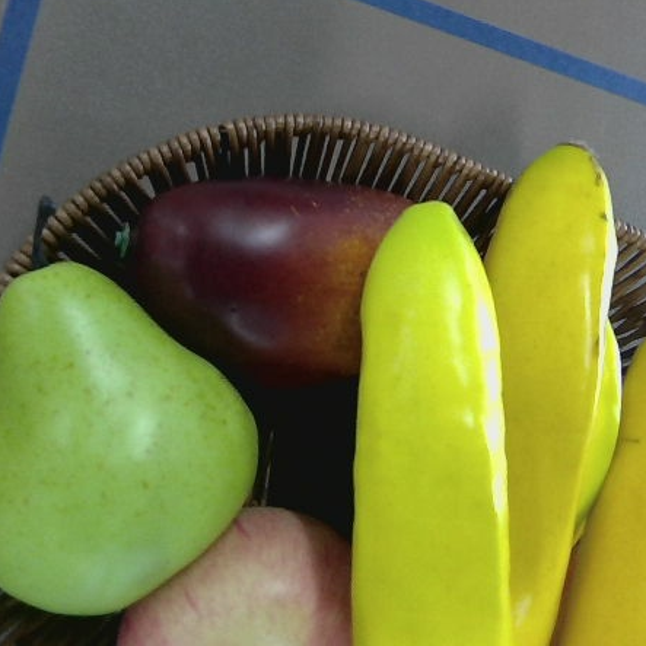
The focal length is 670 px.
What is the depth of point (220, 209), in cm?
18.4
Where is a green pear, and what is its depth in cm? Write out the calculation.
Position in the image: (117, 449)
Endpoints: (96, 613), (135, 302)
Size in pixels = √((135 − 96)² + (613 − 302)²) = 313 px
Real size ≈ 7.7 cm
Depth = focal length × real size / size in pixels = 670 × 7.7 / 313 = 16.5 cm
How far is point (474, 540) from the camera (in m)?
0.146
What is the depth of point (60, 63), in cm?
23.1
